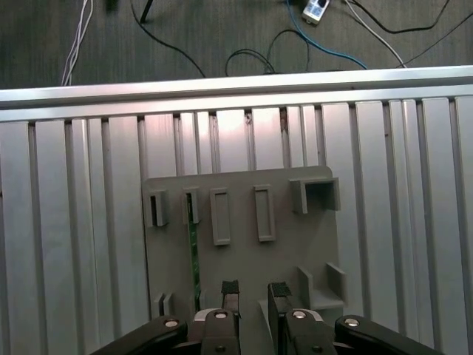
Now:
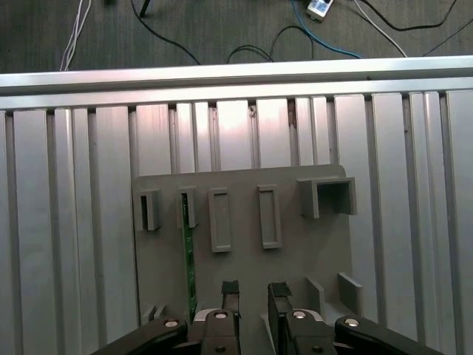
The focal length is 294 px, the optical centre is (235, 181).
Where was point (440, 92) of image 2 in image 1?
[416, 99]
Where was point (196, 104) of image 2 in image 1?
[198, 113]
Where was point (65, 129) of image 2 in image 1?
[81, 137]
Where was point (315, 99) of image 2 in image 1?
[304, 107]
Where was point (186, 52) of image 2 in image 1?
[186, 57]
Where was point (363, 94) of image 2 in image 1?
[348, 102]
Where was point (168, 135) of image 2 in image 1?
[174, 141]
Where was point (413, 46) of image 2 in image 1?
[406, 48]
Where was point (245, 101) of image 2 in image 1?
[242, 110]
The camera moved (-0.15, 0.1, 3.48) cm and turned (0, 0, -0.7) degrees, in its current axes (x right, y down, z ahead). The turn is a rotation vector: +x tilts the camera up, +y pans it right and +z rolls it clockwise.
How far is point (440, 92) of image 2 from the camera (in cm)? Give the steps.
In image 1: (416, 99)
Lens distortion: small
Corrected for the turn = (416, 99) rotated by (0, 0, 0.7) degrees = (417, 101)
Shift in x = 417 - 440 = -23 px
Pixels from centre = 417 - 235 = 182 px
Depth = (focal length * move right - pixels from centre * move ahead) / shift = (294 * (-0.15) - 182 * 3.48) / (-23) = (-44.1 - 633.36) / (-23) = -677.46 / (-23) = 29.5 cm
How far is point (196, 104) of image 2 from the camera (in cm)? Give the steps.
In image 1: (198, 113)
Lens distortion: small
Corrected for the turn = (198, 113) rotated by (0, 0, 0.7) degrees = (199, 113)
Shift in y = 113 - 104 = 9 px, too small to triangulate
Depth ~ 29.1 cm
